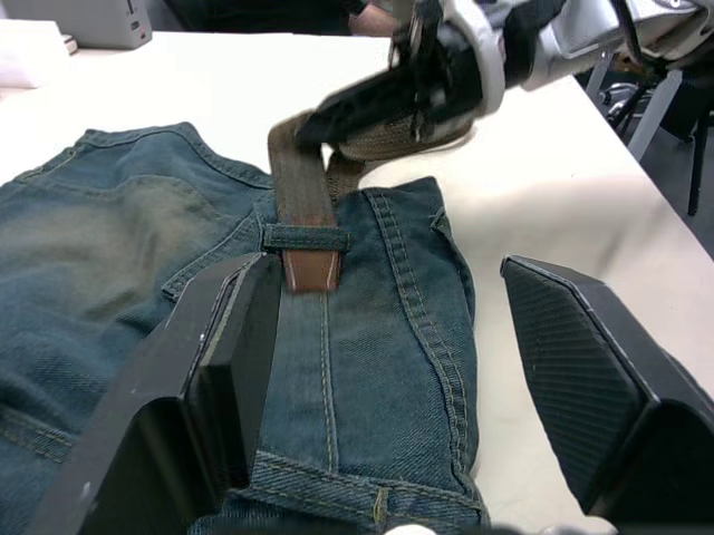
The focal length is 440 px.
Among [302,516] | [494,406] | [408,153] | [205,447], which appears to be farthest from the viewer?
[408,153]

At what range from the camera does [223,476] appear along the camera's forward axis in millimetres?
64

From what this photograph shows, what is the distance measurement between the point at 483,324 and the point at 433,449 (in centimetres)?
9.7

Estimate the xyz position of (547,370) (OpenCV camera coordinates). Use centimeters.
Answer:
(3.4, 1.8, 7.9)

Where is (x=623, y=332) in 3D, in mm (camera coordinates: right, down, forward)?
(39, 9, 63)

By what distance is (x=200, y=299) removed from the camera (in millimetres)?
69

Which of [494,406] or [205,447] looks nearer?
[205,447]

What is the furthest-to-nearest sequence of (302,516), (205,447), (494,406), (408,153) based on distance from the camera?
(408,153)
(494,406)
(302,516)
(205,447)

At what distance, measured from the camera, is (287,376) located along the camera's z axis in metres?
0.201

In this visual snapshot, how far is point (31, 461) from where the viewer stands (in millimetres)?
172

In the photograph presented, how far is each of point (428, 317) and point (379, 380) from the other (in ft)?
0.148

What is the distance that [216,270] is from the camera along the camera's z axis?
0.077m

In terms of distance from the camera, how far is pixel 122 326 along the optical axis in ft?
0.737

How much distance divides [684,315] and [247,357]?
27.2cm

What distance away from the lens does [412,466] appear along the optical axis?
162 mm

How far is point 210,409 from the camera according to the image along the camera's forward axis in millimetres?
59

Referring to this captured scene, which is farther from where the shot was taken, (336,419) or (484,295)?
(484,295)

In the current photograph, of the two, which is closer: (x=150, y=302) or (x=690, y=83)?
(x=150, y=302)

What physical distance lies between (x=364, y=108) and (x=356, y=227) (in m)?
0.069

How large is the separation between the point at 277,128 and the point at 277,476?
19.9cm

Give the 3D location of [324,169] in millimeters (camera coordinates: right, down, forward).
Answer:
(-19, -59, 267)

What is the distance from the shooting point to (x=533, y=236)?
306mm

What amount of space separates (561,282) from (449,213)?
26.1 centimetres
